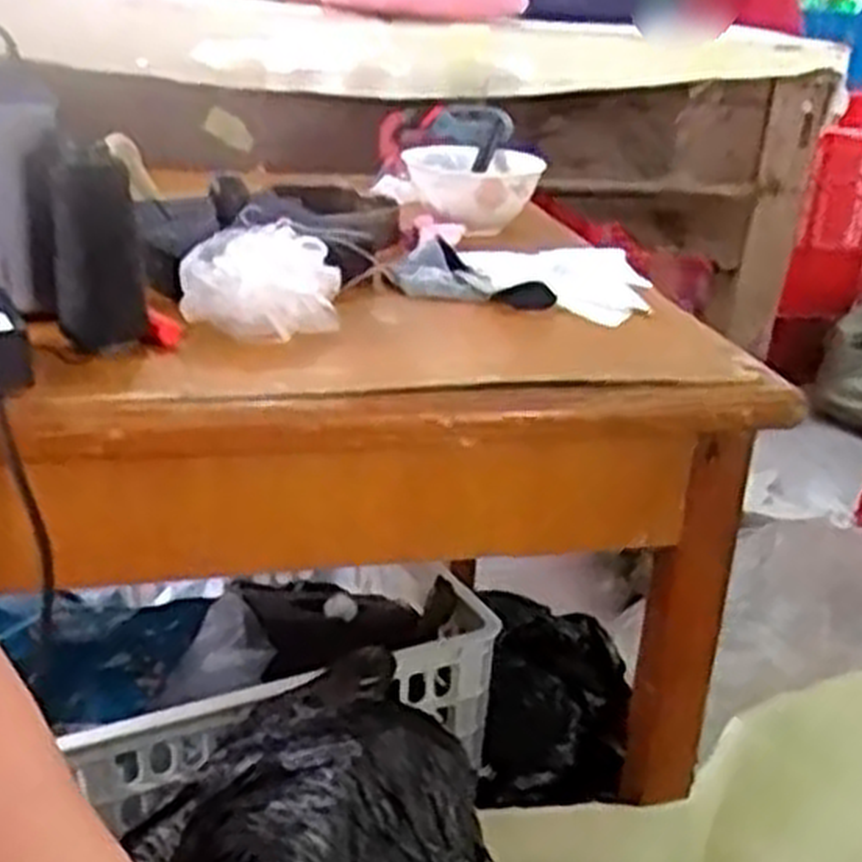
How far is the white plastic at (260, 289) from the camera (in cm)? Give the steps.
Endpoints: (179, 281), (341, 281)
Real size ≈ 10.2 cm
Size in the image = 341 - 179 = 162 px
Focal length ≈ 1130 px
Distance = focal length × real size / size in the image = 1130 × 10.2 / 162 = 71.1 cm
